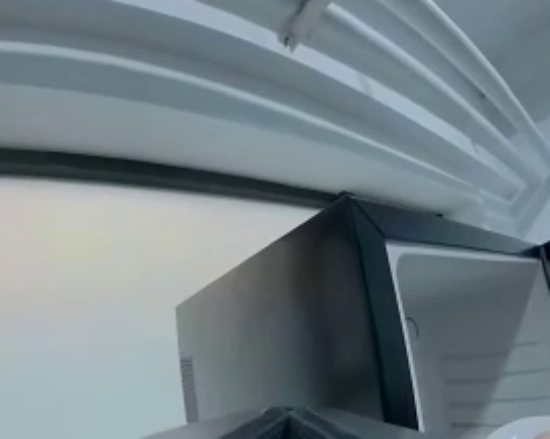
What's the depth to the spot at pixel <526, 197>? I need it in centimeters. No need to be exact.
220 cm

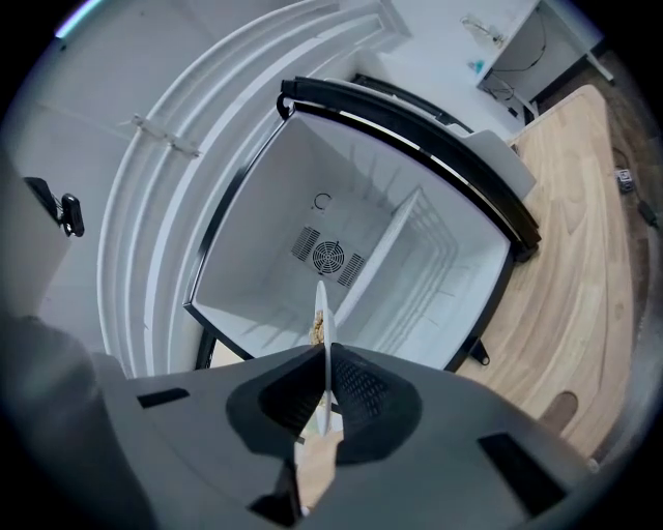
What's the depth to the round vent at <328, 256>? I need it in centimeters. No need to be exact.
41 cm

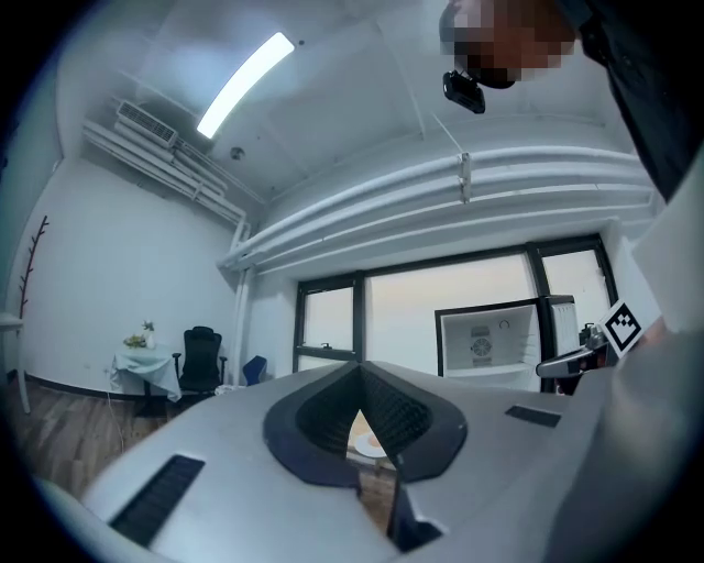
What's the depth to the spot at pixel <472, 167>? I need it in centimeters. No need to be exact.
73 cm

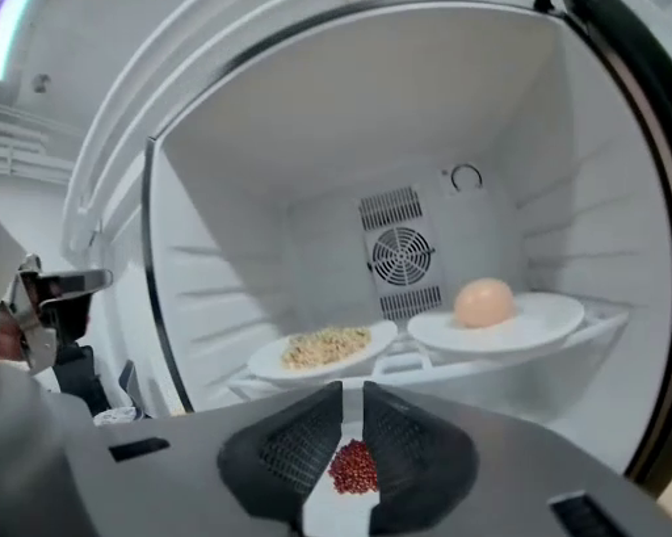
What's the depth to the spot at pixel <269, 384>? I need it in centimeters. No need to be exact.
14 cm

